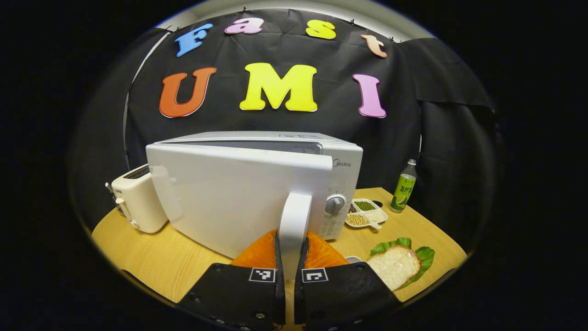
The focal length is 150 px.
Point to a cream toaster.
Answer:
(136, 200)

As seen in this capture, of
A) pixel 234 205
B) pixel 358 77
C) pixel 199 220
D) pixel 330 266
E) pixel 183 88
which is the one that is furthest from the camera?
pixel 358 77

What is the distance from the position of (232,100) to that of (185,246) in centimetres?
62.7

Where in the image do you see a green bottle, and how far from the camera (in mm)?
(403, 186), 346 mm

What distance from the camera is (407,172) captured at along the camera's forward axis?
33.7 cm

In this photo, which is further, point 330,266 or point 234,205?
point 234,205

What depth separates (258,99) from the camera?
0.570 meters

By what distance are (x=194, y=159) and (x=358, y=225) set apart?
1.250ft

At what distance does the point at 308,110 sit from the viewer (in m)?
0.618

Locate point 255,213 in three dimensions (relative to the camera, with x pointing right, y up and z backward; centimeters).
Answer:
(-3.9, -5.4, -14.3)

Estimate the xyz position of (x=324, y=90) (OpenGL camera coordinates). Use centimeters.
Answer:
(15.4, 41.7, -60.2)

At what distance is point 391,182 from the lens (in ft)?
2.210

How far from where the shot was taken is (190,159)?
13.4 cm

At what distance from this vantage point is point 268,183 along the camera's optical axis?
12.9 centimetres

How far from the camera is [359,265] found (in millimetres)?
64

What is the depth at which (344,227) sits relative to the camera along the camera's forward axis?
0.335 meters

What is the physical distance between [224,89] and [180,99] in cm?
22.5

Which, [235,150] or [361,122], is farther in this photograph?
[361,122]

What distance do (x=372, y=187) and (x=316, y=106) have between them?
548mm

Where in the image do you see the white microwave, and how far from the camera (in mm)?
(342, 161), 208 mm
